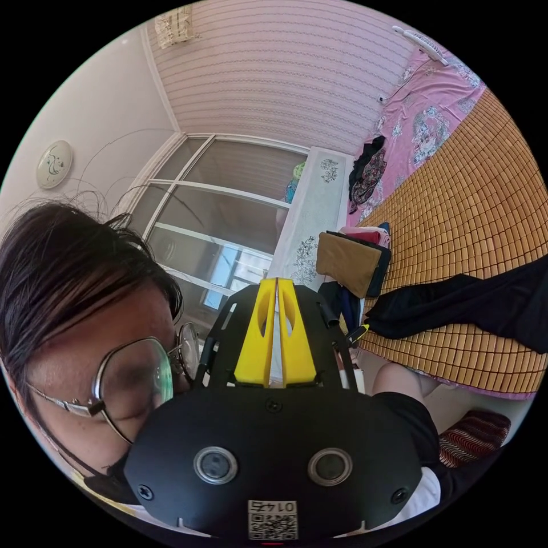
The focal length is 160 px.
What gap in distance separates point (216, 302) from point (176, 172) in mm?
1624

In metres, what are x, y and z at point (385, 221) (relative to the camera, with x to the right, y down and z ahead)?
(0.586, -0.309, 0.703)

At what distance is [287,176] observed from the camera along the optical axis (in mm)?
1541

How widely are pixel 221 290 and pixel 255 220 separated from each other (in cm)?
71.6

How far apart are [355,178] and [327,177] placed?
369 mm

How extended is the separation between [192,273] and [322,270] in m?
1.138

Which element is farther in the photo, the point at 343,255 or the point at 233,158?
the point at 233,158

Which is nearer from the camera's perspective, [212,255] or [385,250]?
[385,250]

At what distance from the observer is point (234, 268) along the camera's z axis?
1.406 meters

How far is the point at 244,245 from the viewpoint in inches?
55.82

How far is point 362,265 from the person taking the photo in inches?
25.00

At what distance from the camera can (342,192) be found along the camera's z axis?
4.283 ft

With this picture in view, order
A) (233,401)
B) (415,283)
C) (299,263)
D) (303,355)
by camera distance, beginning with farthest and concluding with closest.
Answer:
(299,263), (415,283), (303,355), (233,401)

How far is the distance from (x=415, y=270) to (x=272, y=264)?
3.188ft

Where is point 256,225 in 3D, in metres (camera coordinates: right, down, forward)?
(-0.173, -0.498, 1.436)

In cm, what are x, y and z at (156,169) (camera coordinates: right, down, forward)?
(-151.3, -138.9, 140.9)

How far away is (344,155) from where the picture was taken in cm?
138.9

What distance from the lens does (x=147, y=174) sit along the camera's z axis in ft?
4.426

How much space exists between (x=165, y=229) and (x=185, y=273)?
55.8 cm

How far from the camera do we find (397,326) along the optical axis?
1.461 feet

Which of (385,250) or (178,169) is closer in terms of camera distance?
(385,250)

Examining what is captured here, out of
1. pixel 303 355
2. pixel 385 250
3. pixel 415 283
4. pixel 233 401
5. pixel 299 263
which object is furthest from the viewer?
pixel 299 263

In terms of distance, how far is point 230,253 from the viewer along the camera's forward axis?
4.650 ft
